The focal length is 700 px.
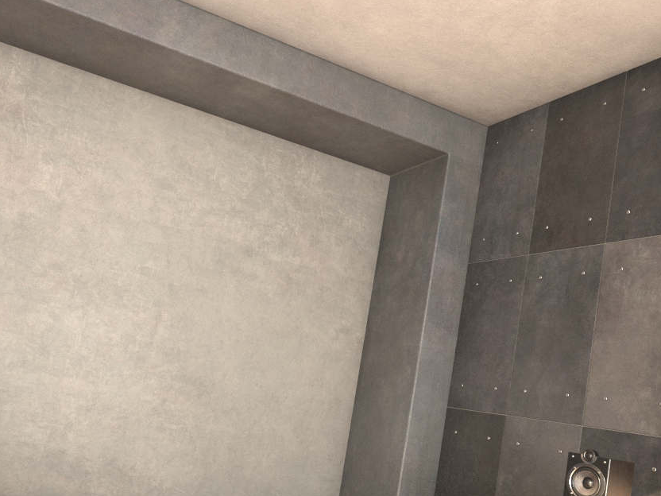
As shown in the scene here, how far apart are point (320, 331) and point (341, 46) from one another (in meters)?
2.01

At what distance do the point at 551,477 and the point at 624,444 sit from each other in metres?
0.50

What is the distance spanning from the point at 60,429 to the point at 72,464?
237mm

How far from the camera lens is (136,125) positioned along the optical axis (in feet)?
15.6

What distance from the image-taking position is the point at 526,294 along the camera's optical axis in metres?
4.42

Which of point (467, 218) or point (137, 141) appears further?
point (467, 218)

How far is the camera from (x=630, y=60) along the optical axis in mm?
4102

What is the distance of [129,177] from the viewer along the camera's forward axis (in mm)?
4678

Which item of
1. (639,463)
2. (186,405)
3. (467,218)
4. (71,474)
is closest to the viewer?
(639,463)

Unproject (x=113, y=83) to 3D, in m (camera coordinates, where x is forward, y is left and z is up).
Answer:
(4.71, 1.43, 1.08)

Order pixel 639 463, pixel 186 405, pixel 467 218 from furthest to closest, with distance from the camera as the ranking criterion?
pixel 467 218 → pixel 186 405 → pixel 639 463

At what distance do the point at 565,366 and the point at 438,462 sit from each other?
4.00 feet

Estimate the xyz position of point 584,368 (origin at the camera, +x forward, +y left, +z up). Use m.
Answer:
(3.87, -1.39, -0.66)

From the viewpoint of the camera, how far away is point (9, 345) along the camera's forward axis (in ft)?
13.8

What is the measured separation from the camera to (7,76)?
439cm

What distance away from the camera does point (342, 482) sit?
515cm

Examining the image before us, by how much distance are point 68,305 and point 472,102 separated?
2979mm

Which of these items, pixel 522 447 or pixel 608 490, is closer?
pixel 608 490

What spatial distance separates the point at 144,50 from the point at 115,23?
0.25m

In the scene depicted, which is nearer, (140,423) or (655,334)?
(655,334)

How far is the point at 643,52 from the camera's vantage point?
13.1 ft

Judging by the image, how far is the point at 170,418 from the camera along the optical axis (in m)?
4.61

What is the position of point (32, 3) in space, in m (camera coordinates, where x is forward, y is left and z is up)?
(3.88, 1.61, 1.31)
